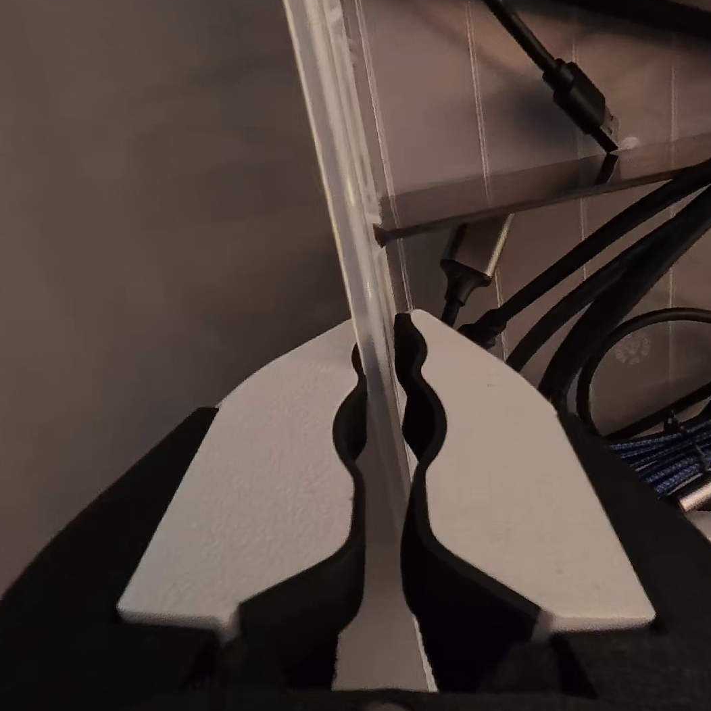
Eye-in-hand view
Q1. I need to know: is the spot at pixel [383, 587] nearer the camera than the spot at pixel [305, 17] is? True or false?
A1. false

Q2. Which sits in front relative to the camera, the spot at pixel [618, 21] or the spot at pixel [697, 200]?
A2. the spot at pixel [697, 200]

Q3. Judging by depth only, is the spot at pixel [231, 405] nearer to the viewer than the spot at pixel [35, 219]? True or false?
A3. true

Q4. Tell me how far it is between the spot at pixel [319, 628] and the spot at pixel [231, 405]. Report lengths in meters.
A4. 0.041 m

Q5. Guess how far the spot at pixel [319, 628] is from the lens. Report lengths in meters.
A5. 0.072 m

